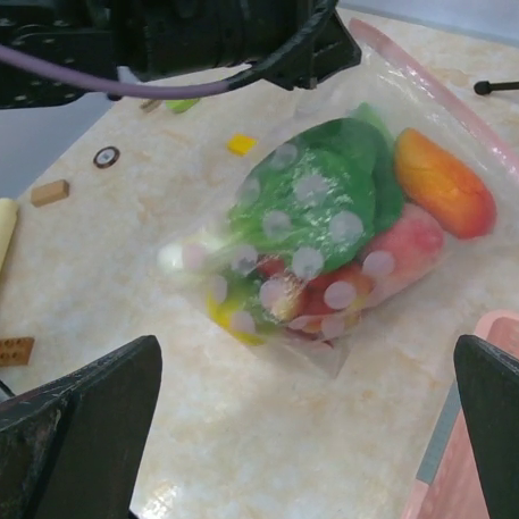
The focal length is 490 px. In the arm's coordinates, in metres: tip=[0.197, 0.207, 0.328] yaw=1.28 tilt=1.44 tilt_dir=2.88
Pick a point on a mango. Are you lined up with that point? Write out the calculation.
Mango: at (446, 182)
Where the gripper would land if it went straight down: (389, 500)
Error right in the picture ≈ 0.073 m
Error up in the picture ≈ 0.219 m
Picture right, in the arm's axes = (cos(yaw), sin(yaw)) = (cos(1.28), sin(1.28)) = (0.287, 0.958)
Picture up, in the arm's axes = (-sin(yaw), cos(yaw)) = (-0.958, 0.287)
Move = error right · picture right + error up · picture up = 0.073 · (0.287, 0.958) + 0.219 · (-0.958, 0.287) = (-0.189, 0.133) m
New position = tip + move = (0.197, 0.207) + (-0.189, 0.133) = (0.008, 0.340) m
Length of the move = √((-0.189)² + 0.133²) = 0.231 m
Lined up (within 0.02 m)? 0.231 ≥ 0.02, so no
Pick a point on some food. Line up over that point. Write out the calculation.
Food: at (327, 216)
Where the gripper would land if it went straight down: (389, 500)
Error right in the picture ≈ -0.022 m
Error up in the picture ≈ 0.183 m
Picture right, in the arm's axes = (cos(yaw), sin(yaw)) = (cos(1.28), sin(1.28)) = (0.287, 0.958)
Picture up, in the arm's axes = (-sin(yaw), cos(yaw)) = (-0.958, 0.287)
Move = error right · picture right + error up · picture up = -0.022 · (0.287, 0.958) + 0.183 · (-0.958, 0.287) = (-0.182, 0.031) m
New position = tip + move = (0.197, 0.207) + (-0.182, 0.031) = (0.015, 0.238) m
Length of the move = √((-0.182)² + 0.031²) = 0.185 m
Lined up before moving (within 0.02 m)? 0.185 ≥ 0.02, so no
